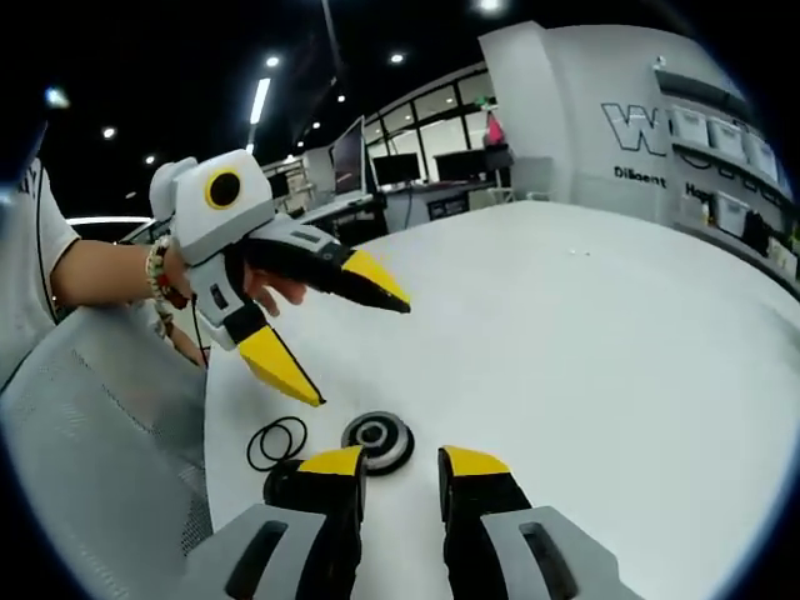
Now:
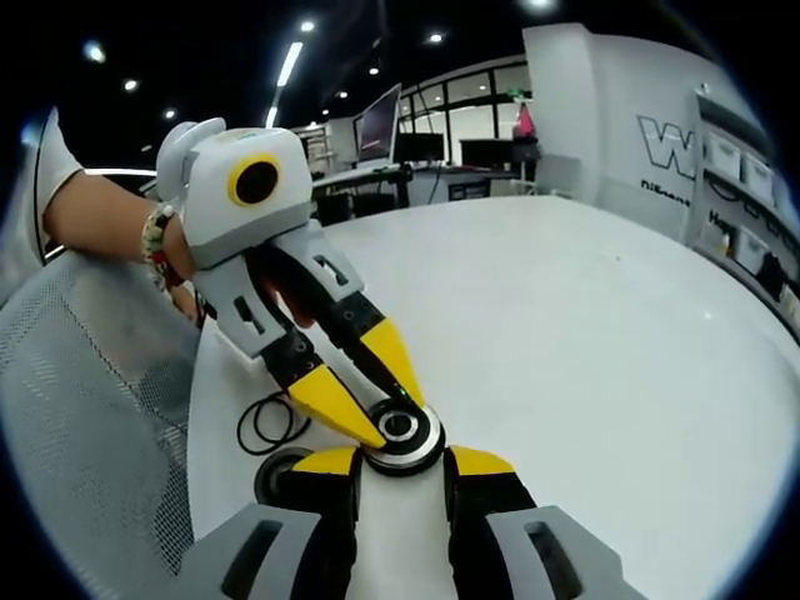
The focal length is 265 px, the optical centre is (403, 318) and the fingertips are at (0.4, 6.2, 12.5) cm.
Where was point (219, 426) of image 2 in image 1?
[231, 450]
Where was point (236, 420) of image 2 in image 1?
[246, 445]
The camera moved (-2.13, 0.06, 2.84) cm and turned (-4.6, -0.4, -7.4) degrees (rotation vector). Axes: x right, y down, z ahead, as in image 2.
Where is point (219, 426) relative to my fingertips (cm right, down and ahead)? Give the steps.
Same point in image 1: (231, 450)
Lens distortion: too large to triangulate
Depth by eye ≈ 14.1 cm
Right of the camera ≈ -12.9 cm
Down from the camera ≈ 7.6 cm
Offset = (right, down, depth) - fingertips = (-12.9, 7.6, 14.1) - (0.4, 6.2, 12.5) = (-13.3, 1.4, 1.6) cm
Would closing now pinch that exact spot? no
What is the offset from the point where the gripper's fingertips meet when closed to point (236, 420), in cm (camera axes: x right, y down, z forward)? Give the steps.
Same point in image 1: (246, 445)
Lens distortion: too large to triangulate
Depth by eye ≈ 14.7 cm
Right of the camera ≈ -11.5 cm
Down from the camera ≈ 7.1 cm
Offset = (right, down, depth) - fingertips = (-11.5, 7.1, 14.7) - (0.4, 6.2, 12.5) = (-11.9, 0.9, 2.2) cm
Would closing now pinch that exact spot? no
